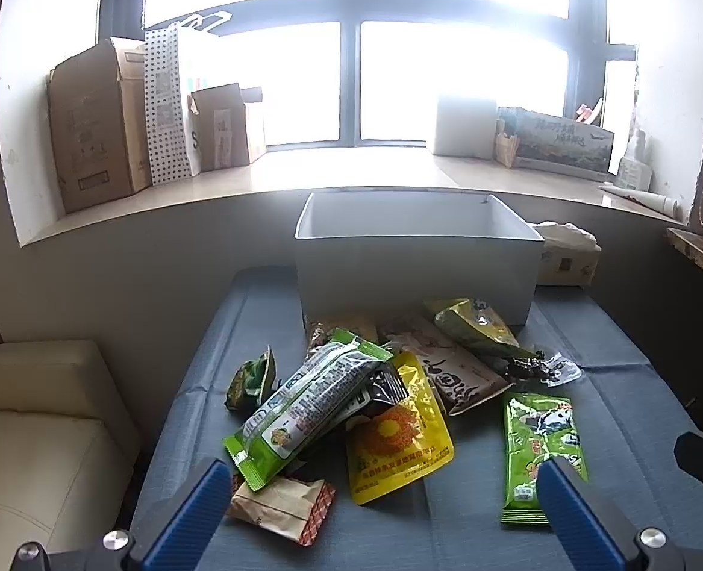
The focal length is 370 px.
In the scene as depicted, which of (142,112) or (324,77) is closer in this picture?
(142,112)

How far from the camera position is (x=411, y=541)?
0.212 metres

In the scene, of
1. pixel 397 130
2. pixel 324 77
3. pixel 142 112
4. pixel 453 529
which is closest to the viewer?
pixel 453 529

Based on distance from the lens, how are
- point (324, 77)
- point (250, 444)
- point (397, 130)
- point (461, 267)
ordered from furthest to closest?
1. point (397, 130)
2. point (324, 77)
3. point (461, 267)
4. point (250, 444)

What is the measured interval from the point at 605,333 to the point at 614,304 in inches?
12.38

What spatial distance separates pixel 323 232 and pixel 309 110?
0.635m

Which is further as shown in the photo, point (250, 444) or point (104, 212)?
point (104, 212)

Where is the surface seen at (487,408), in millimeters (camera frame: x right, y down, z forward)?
(129, 115, 322)

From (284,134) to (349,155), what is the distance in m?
0.308

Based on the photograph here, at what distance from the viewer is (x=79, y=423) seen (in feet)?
2.085

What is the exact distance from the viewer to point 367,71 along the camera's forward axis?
0.978 meters

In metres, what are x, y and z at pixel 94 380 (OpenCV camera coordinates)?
(-0.574, 0.177, 0.656)

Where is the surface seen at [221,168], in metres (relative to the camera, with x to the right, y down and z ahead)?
(-0.321, -0.296, 0.849)

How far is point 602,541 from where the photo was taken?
54mm

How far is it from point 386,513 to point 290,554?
79 mm

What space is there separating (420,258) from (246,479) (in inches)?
11.17

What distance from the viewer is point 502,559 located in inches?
7.46

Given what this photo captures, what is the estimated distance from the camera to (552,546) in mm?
191

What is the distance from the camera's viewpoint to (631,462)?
24.0cm

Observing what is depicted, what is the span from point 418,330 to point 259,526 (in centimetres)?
26.5

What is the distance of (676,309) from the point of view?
2.132 ft

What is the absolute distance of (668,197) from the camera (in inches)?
23.33

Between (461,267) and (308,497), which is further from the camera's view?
(461,267)
